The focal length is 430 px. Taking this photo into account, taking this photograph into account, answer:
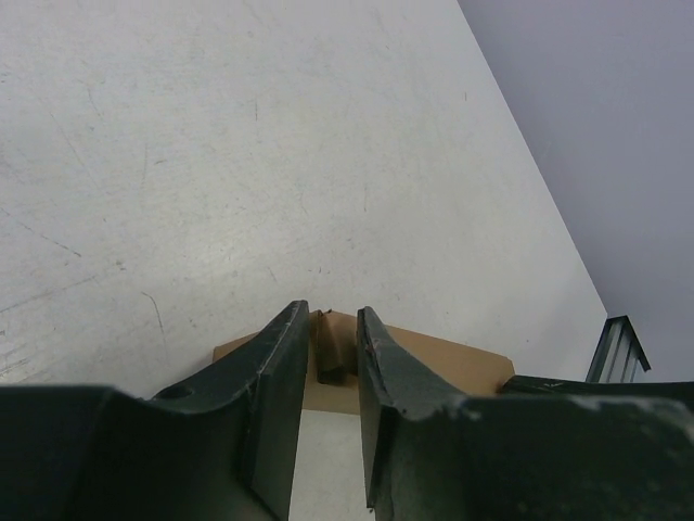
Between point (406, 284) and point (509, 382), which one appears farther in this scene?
point (406, 284)

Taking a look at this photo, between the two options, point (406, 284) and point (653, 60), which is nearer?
point (406, 284)

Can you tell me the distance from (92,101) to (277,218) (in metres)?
0.109

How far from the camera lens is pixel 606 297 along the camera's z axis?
2.157 feet

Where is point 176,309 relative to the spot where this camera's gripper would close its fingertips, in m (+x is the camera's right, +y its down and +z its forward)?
(-0.074, 0.004, 0.050)

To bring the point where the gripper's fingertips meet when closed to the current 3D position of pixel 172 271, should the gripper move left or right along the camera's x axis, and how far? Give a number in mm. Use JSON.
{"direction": "left", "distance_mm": 77}

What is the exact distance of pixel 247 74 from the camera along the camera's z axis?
273 millimetres

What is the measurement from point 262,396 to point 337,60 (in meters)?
0.330

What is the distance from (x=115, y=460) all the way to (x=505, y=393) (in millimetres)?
199

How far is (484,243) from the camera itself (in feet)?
1.378

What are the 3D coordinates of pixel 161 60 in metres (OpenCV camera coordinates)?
(-0.101, -0.113, 0.232)

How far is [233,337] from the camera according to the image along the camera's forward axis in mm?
215

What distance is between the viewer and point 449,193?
1.321 feet

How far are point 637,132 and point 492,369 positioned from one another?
1.759 feet

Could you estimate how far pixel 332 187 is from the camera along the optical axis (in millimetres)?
296

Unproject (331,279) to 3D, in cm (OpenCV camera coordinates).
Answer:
(-0.9, 0.9, 27.0)

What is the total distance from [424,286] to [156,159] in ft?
0.689

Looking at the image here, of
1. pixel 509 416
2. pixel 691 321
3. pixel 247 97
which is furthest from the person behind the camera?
pixel 691 321

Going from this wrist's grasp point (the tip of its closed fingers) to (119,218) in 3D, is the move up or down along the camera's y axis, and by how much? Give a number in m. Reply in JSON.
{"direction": "up", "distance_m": 0.038}

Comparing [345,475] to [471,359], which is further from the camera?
[345,475]

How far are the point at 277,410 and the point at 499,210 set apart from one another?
43.5 cm

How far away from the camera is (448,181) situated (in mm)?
408

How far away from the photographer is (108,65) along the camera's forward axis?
0.211 meters

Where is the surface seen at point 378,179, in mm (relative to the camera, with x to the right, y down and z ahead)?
(27, -67, 334)

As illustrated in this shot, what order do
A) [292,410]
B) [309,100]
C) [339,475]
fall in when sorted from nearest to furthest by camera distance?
[292,410], [339,475], [309,100]

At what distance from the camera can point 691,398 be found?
0.513ft

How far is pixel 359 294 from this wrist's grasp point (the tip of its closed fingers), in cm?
13.4
